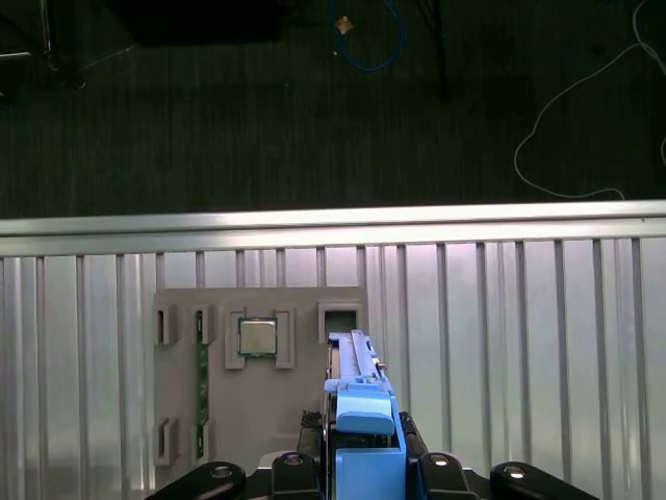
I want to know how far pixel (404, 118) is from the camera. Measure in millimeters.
1233

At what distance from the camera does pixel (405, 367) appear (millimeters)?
406

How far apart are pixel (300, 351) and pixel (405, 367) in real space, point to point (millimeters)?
105

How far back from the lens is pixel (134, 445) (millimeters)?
399

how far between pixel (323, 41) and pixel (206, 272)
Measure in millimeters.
1060

